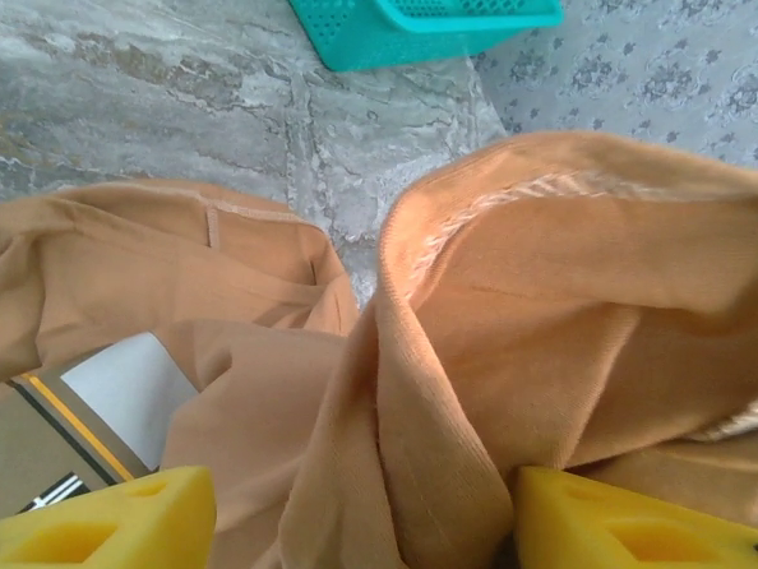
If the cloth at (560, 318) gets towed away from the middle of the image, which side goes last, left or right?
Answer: left
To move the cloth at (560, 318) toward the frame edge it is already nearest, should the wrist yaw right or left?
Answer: left
